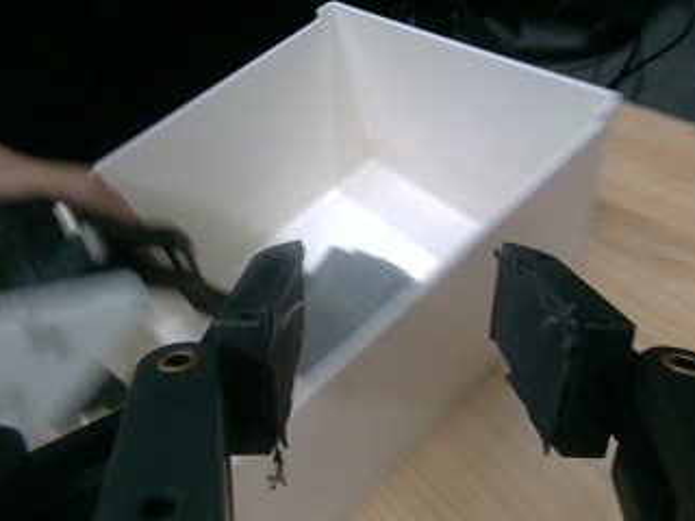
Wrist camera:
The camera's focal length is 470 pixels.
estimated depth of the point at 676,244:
31.8 cm.
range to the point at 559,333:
7.6 cm.
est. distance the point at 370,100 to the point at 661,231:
23.2 cm.
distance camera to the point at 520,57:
139.2 cm.
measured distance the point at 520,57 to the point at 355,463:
145.0 cm.
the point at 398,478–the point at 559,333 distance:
23.0 cm.
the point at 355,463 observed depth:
23.2 cm.
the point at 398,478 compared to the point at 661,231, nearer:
The point at 398,478.
